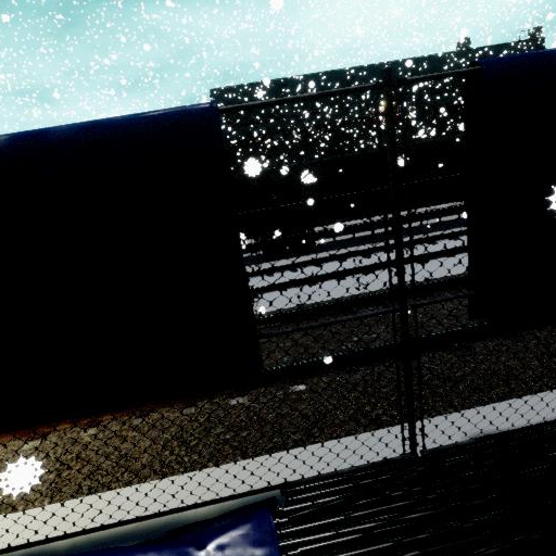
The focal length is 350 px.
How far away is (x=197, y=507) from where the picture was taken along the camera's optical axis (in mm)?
2844

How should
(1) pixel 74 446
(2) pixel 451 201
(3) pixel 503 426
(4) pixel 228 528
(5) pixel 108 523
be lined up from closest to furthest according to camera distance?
(4) pixel 228 528 < (5) pixel 108 523 < (3) pixel 503 426 < (1) pixel 74 446 < (2) pixel 451 201

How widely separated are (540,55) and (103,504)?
5051mm

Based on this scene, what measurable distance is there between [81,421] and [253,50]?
14.5 metres

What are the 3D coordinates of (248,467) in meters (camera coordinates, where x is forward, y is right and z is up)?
(3.39, -0.30, -1.89)

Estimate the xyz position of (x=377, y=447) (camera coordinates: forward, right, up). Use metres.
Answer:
(3.41, 0.97, -1.68)

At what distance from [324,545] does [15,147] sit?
3294mm

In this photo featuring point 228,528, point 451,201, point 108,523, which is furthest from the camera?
point 451,201

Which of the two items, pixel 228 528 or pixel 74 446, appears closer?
pixel 228 528

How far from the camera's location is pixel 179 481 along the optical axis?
11.0 ft

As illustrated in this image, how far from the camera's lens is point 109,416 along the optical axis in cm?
433

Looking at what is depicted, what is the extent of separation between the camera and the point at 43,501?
3330mm

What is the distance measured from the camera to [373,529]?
245cm

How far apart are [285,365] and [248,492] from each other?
1.84 meters

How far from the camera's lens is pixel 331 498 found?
2702 mm

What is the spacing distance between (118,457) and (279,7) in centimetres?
522

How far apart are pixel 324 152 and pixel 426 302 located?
4376cm

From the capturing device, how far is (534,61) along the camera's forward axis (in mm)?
2422

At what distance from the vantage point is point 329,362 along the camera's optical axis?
4.53 meters

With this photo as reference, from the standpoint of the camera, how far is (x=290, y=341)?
584 cm

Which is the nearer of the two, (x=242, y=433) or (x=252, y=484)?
(x=252, y=484)

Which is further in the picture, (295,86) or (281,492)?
(295,86)

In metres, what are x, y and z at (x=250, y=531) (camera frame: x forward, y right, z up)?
(2.55, -0.21, -1.91)
